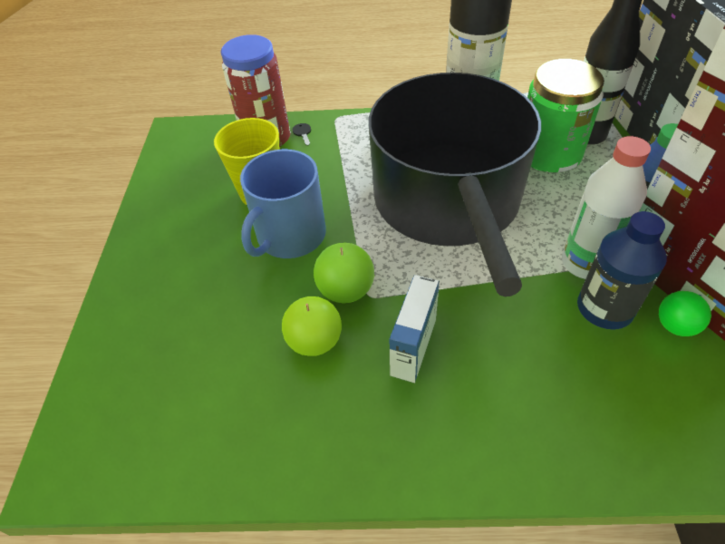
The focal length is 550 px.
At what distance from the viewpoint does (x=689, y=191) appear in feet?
1.75

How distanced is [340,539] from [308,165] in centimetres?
96.7

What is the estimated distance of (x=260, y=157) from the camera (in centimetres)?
65.4

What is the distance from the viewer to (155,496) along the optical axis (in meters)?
0.51

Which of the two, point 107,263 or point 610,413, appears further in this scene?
point 107,263

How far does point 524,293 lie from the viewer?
2.061 ft

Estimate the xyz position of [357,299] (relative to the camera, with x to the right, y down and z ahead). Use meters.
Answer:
(-0.006, 0.031, 0.613)

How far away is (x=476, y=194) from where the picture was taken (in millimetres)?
558

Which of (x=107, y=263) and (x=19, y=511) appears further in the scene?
(x=107, y=263)

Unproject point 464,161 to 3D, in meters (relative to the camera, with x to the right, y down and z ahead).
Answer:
(0.142, -0.153, 0.768)

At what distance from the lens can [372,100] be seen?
7.769ft

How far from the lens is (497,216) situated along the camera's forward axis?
0.65 m

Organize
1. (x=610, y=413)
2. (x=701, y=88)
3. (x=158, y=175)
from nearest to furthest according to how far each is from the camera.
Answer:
(x=701, y=88) < (x=610, y=413) < (x=158, y=175)

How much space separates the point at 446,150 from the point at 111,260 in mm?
470

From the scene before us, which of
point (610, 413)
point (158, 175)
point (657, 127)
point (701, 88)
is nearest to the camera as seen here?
point (701, 88)

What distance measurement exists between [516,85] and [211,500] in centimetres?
228.1

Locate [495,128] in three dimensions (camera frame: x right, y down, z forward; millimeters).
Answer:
(177, -192, 739)

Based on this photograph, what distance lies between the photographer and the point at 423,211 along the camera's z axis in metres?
0.64

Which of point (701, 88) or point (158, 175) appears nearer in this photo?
point (701, 88)

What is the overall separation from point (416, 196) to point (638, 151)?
22.7 cm

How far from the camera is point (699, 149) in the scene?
0.51 metres

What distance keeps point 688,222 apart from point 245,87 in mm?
543

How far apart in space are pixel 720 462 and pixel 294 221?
48.1cm
